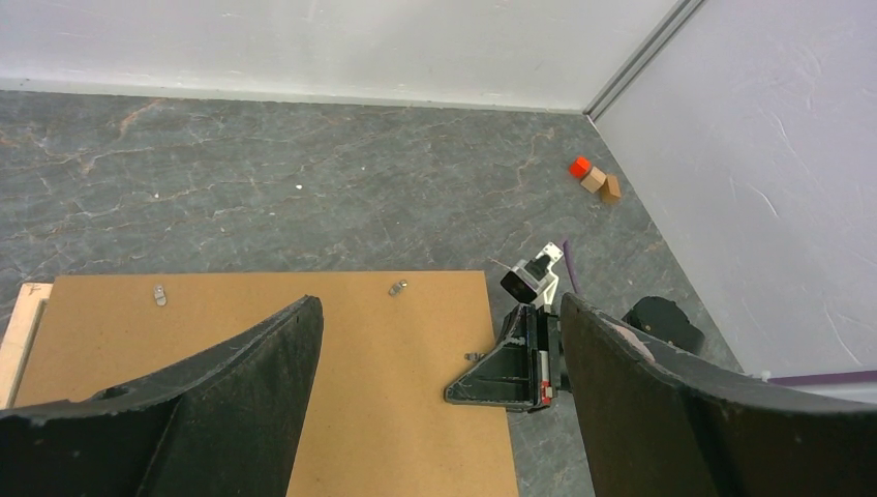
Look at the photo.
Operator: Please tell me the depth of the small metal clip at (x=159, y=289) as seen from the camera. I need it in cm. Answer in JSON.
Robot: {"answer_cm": 42.2}
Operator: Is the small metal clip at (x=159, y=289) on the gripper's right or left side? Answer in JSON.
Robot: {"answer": "left"}
